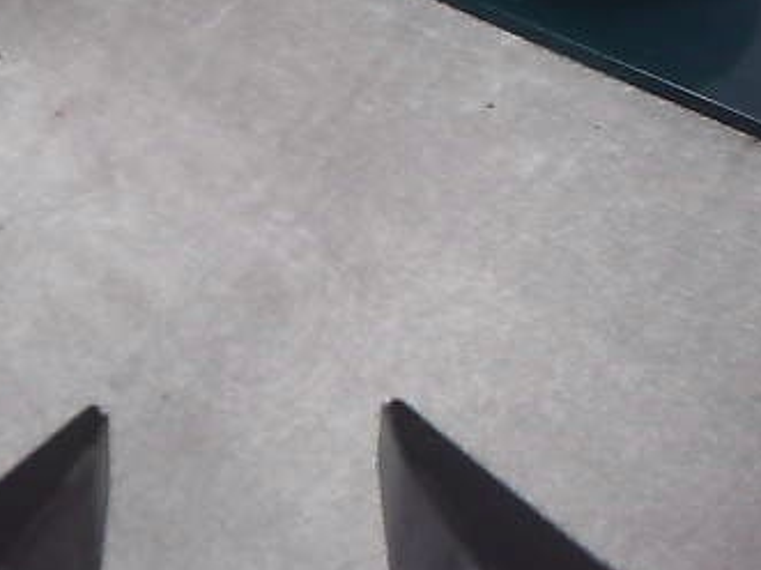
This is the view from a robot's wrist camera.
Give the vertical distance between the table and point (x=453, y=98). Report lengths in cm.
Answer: 0.0 cm
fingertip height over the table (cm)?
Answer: 18.9 cm
